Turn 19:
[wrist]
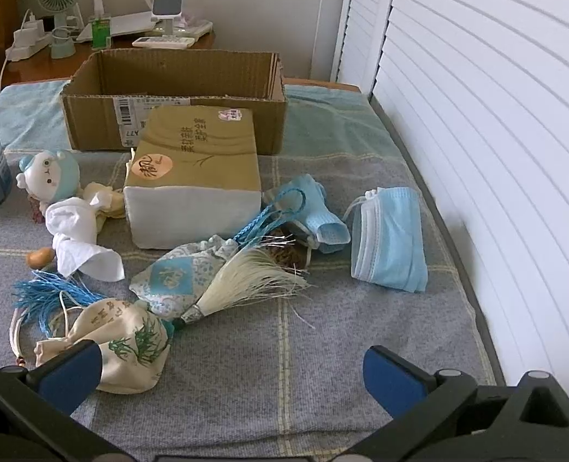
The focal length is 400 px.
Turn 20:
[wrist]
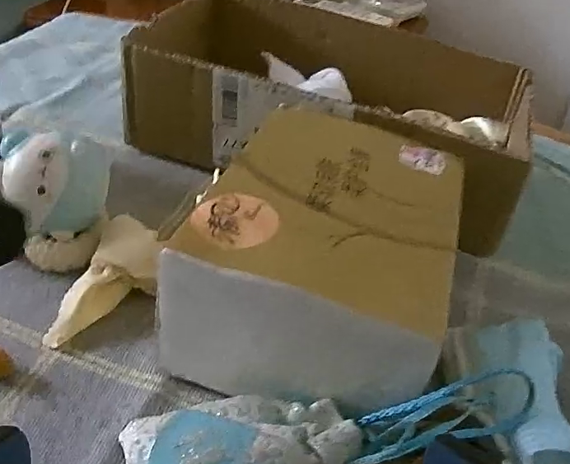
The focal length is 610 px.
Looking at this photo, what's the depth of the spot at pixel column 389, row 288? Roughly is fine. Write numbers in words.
nineteen centimetres

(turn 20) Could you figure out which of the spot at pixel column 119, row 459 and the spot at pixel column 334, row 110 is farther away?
the spot at pixel column 334, row 110

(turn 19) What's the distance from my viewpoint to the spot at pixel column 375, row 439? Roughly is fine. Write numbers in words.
six centimetres

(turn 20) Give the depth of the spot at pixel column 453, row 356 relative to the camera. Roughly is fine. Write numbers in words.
twenty-four centimetres

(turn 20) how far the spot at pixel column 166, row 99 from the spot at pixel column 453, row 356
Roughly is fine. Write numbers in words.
twenty centimetres

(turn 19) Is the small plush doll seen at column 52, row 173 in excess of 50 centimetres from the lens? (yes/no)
no

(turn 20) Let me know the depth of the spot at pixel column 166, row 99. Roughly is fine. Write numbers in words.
thirty-three centimetres

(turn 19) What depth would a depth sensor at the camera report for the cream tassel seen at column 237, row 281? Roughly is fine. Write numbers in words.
twenty-six centimetres

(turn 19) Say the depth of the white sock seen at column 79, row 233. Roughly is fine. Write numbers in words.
twenty-six centimetres

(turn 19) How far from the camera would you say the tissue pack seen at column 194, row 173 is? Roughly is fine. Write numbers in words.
twenty-seven centimetres

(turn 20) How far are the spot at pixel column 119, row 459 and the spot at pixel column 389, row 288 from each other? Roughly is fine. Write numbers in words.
eleven centimetres

